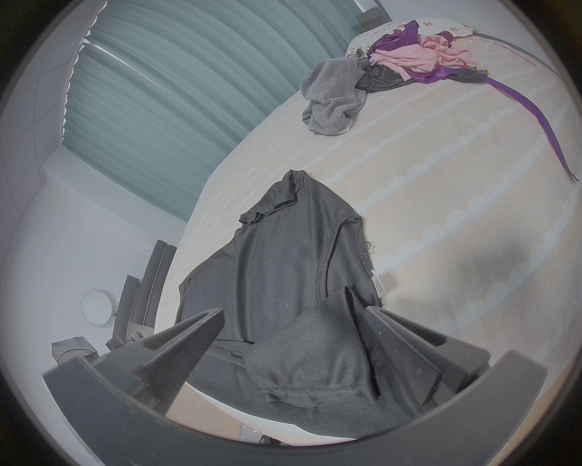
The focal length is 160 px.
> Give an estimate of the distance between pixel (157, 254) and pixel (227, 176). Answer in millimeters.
1947 millimeters
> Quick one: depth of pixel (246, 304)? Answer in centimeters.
23.1 centimeters
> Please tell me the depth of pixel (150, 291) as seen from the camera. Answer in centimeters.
152.1 centimeters
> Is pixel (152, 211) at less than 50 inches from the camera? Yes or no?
no
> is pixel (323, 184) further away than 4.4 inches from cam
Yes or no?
yes
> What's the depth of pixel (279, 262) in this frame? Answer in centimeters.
22.7 centimeters
